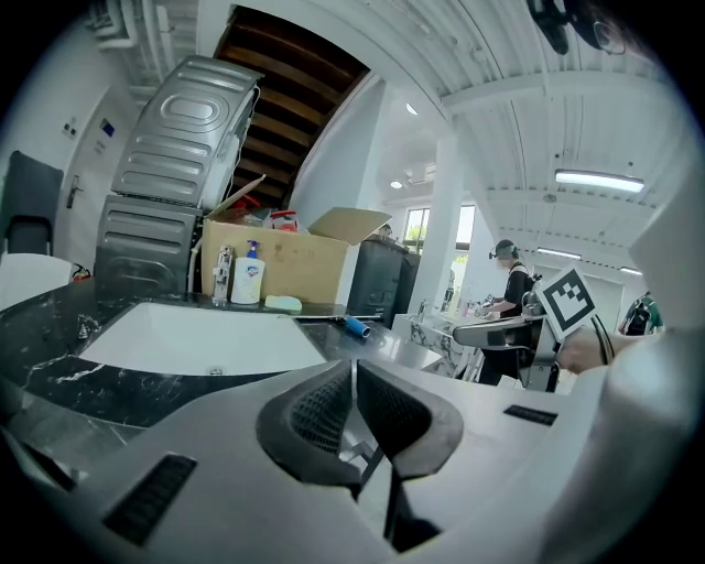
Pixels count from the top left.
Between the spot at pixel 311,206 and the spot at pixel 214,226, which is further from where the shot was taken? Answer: spot at pixel 311,206
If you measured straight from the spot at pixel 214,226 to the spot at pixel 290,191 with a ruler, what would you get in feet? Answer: 7
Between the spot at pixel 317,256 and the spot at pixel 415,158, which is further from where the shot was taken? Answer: spot at pixel 415,158
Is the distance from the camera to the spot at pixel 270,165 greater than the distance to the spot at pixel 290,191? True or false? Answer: false
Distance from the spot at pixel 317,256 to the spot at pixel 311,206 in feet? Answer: 4
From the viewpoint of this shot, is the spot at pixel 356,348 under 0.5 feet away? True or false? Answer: false
